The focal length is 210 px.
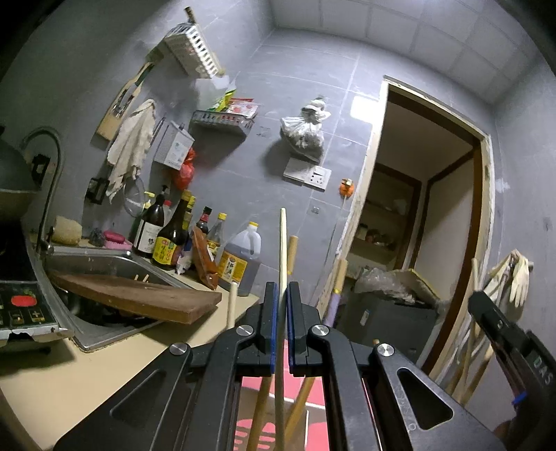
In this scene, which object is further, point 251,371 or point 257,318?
point 257,318

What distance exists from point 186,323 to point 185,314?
13mm

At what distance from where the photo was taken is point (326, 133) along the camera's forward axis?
81.1cm

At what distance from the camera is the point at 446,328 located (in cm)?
74.1

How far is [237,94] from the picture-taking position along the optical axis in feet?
2.912

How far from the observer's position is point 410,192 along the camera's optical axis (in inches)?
77.74

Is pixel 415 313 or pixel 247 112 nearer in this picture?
pixel 247 112

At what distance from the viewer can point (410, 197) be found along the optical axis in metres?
1.970

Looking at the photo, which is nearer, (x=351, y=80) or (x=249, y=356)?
(x=249, y=356)

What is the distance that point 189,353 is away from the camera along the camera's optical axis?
63 millimetres

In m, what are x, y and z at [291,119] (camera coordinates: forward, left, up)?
(0.736, -0.045, 0.440)

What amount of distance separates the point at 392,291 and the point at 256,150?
1120 millimetres

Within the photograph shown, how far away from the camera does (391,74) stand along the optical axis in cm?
80.9

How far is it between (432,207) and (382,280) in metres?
1.049

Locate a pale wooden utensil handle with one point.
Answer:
(283, 243)

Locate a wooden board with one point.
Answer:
(139, 295)

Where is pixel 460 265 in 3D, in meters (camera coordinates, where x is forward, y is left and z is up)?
(0.978, -1.150, -0.201)

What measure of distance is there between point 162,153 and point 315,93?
72.6cm

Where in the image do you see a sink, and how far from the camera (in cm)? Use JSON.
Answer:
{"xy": [104, 264], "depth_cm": 47.2}

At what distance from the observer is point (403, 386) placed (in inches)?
1.98
